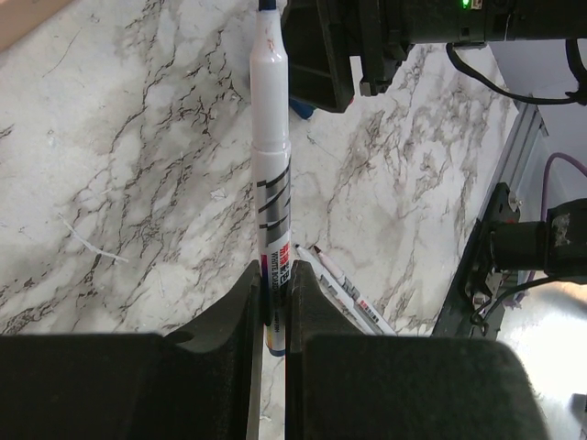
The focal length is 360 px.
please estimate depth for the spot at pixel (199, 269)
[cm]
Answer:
23.4 cm
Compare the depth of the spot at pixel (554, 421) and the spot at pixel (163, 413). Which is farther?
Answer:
the spot at pixel (554, 421)
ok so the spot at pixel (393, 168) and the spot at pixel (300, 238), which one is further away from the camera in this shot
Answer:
the spot at pixel (393, 168)
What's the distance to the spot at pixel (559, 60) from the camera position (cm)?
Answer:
54.8 cm
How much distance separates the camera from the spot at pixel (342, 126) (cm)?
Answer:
32.6 cm
